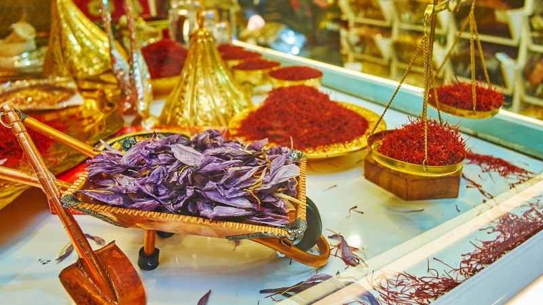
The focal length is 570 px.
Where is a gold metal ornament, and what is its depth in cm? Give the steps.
Location: (203, 87)
Edges: (199, 125), (203, 11)
Apparent size = √((203 − 199)² + (125 − 11)²) = 114 px
True size ≈ 12.5 cm
Depth = focal length × true size / apparent size = 570 × 12.5 / 114 = 62.5 cm
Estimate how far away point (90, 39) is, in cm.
72.0
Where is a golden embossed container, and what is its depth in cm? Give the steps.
Location: (295, 76)
Edges: (269, 76), (322, 76)
Apparent size = 322 − 269 = 53 px
True size ≈ 6.4 cm
Depth = focal length × true size / apparent size = 570 × 6.4 / 53 = 68.8 cm
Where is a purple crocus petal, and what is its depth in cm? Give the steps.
Location: (299, 285)
Edges: (260, 293), (332, 276)
Apparent size = √((332 − 260)² + (293 − 276)²) = 74 px
True size ≈ 5.3 cm
Depth = focal length × true size / apparent size = 570 × 5.3 / 74 = 40.8 cm
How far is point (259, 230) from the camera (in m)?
0.367
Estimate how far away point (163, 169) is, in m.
0.396
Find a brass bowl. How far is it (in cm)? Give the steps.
Location: (322, 149)
Edges: (228, 131), (384, 129)
Apparent size = √((384 − 228)² + (131 − 129)²) = 156 px
True size ≈ 14.6 cm
Depth = focal length × true size / apparent size = 570 × 14.6 / 156 = 53.3 cm
